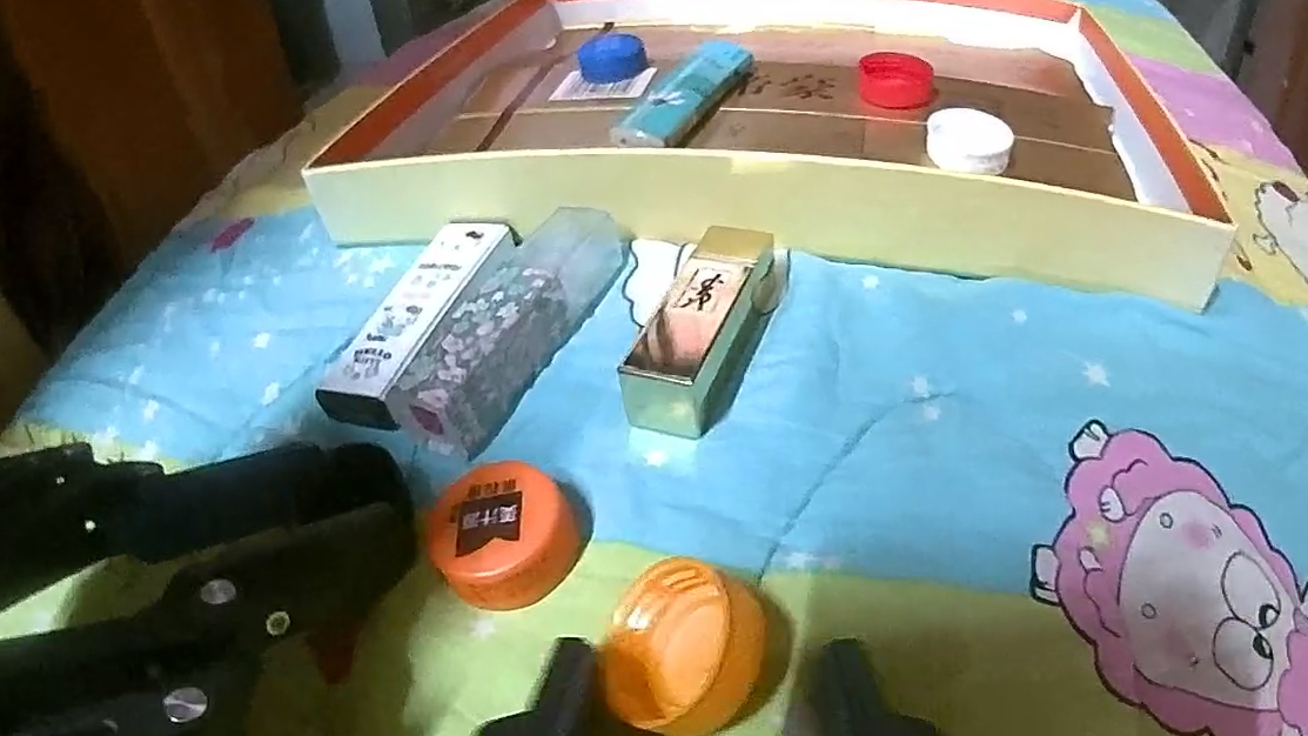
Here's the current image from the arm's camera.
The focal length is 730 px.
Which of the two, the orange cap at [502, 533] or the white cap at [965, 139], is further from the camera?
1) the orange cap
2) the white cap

2) the white cap

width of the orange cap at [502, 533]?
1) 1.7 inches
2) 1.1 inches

2) 1.1 inches

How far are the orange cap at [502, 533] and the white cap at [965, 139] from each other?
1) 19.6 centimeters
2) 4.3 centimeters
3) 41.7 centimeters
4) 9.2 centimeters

1) 19.6 centimeters

